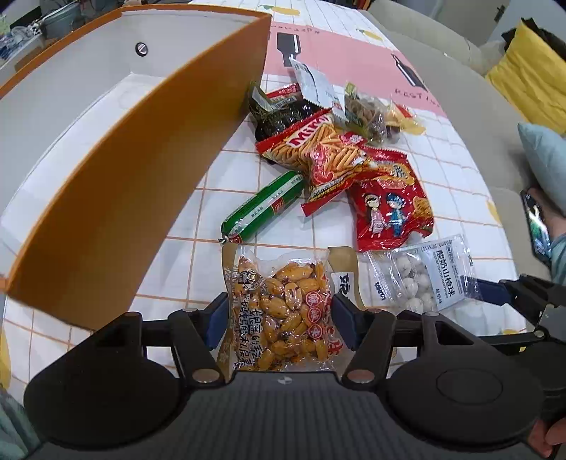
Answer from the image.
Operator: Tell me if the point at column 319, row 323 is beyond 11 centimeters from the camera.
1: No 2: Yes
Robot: 2
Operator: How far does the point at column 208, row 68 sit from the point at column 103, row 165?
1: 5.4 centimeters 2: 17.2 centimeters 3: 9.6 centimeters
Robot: 3
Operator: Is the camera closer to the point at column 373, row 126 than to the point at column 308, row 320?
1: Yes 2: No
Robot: 2
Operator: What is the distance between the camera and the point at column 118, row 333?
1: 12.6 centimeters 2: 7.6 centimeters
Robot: 2
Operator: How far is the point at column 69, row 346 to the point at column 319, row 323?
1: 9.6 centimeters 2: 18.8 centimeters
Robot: 2
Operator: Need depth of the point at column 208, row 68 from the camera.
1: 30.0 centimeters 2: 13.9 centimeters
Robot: 2
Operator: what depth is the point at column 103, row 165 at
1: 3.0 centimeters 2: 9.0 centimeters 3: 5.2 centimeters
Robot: 2
